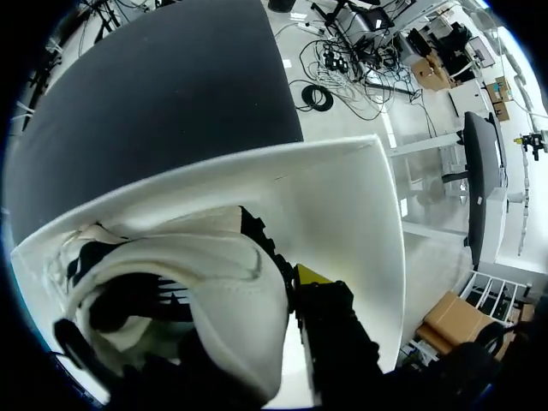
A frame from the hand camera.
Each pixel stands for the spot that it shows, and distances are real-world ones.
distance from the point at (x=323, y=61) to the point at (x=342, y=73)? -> The distance from the point at (x=323, y=61) to the point at (x=342, y=73) is 0.163 m.
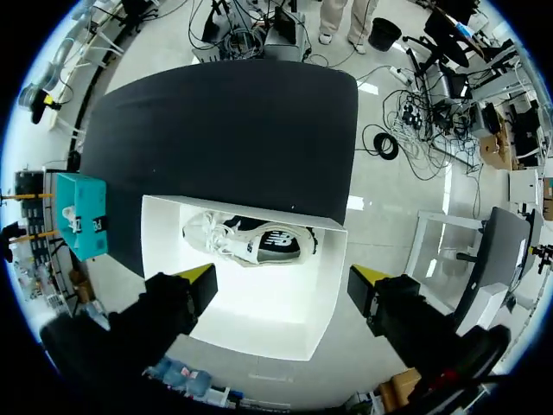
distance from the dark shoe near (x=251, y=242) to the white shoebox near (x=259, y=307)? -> The distance from the dark shoe near (x=251, y=242) to the white shoebox near (x=259, y=307) is 0.236 m.
